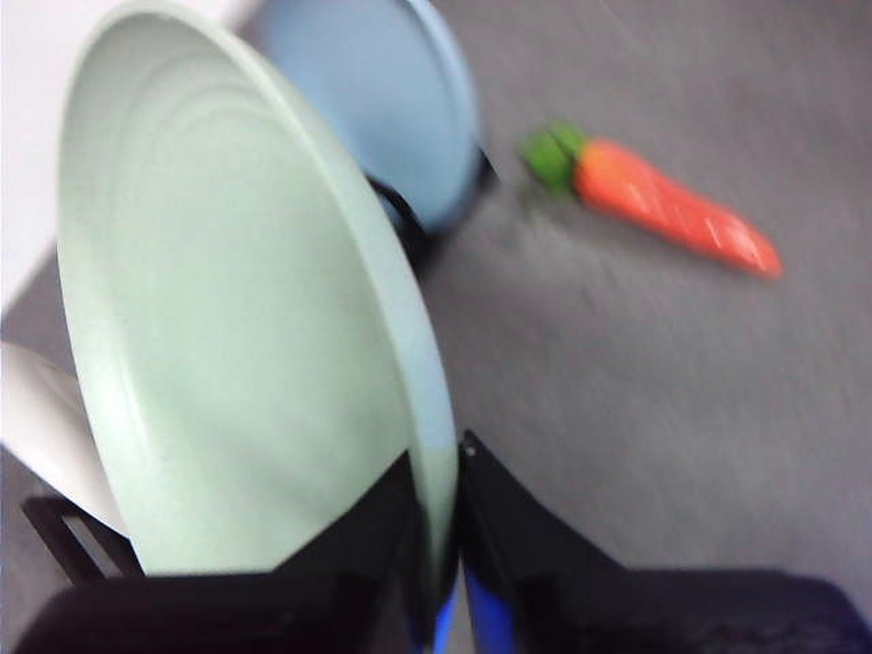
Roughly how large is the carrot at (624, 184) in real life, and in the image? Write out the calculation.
Actual size: about 18.0 cm
Opposite edges: (526, 141), (776, 251)
Size in the image = sqrt((776 - 526)^2 + (251 - 141)^2) = 273 px
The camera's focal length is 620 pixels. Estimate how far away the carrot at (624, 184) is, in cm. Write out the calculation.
Distance from the camera = focal length * actual size / size in the image = 620 * 18.0 / 273 = 40.9 cm
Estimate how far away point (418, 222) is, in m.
0.45
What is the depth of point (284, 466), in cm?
18.1
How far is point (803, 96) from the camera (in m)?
0.41
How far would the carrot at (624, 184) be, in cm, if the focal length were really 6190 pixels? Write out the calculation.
Distance from the camera = focal length * actual size / size in the image = 6190 * 18.0 / 273 = 408.1 cm
